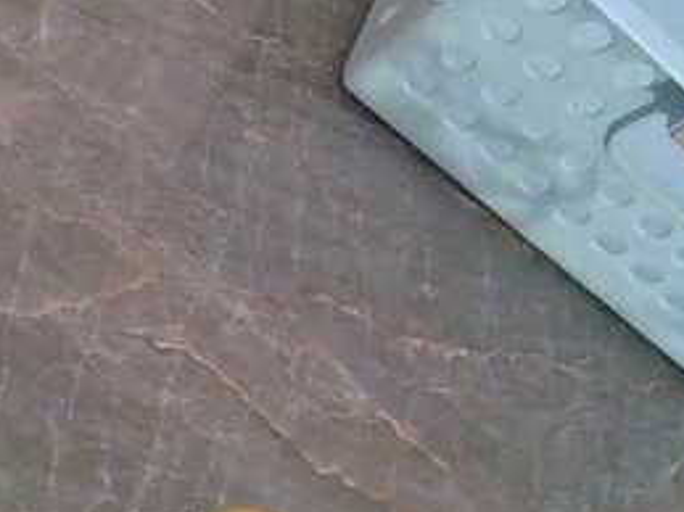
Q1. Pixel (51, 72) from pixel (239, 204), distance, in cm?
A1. 5.7 cm.

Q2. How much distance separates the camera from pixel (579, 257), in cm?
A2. 31.6 cm.

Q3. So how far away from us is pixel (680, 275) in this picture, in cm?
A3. 30.7 cm.

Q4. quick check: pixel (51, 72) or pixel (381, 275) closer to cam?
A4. Pixel (51, 72).

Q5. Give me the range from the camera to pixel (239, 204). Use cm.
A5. 26.1 cm.

